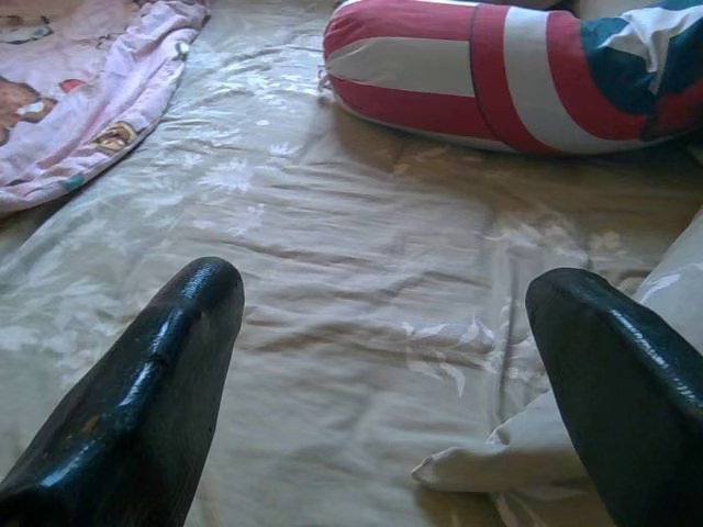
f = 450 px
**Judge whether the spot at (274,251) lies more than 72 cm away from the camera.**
nope

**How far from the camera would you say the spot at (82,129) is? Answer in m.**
0.61 m

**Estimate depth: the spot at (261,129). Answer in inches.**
27 in

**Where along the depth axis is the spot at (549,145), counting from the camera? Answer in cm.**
60 cm

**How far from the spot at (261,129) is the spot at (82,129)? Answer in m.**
0.25 m

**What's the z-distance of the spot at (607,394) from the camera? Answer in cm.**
7 cm

